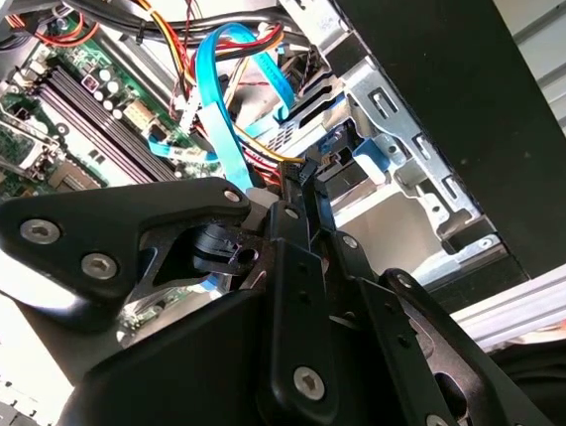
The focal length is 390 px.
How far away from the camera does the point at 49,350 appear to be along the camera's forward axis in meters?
0.062

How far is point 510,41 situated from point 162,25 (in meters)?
0.189

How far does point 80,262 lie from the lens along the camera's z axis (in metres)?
0.068

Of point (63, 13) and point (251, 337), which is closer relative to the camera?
point (251, 337)

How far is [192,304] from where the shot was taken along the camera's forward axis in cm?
41.4

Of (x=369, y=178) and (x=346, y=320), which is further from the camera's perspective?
(x=369, y=178)

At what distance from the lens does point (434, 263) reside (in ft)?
0.600

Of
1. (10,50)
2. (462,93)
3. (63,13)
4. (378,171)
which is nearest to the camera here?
(462,93)

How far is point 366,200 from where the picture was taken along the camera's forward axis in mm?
182

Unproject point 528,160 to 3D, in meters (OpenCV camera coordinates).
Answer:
(0.089, -0.019, 0.144)

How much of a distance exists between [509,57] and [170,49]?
0.618ft

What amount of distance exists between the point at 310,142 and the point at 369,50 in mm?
53

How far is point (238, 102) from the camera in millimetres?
310

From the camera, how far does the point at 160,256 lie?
96 mm

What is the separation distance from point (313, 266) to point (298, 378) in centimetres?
3.5

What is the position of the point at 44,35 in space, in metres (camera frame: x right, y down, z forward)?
(-0.162, -0.120, 0.260)

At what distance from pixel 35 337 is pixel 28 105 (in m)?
0.328

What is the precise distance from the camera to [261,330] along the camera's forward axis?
0.246 ft

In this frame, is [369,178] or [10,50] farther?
[10,50]

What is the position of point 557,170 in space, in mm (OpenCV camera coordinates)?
(101, -16, 145)

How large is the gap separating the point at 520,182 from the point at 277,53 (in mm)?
196

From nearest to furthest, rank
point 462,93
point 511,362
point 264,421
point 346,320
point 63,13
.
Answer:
point 264,421
point 346,320
point 462,93
point 63,13
point 511,362

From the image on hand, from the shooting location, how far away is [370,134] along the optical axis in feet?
0.532
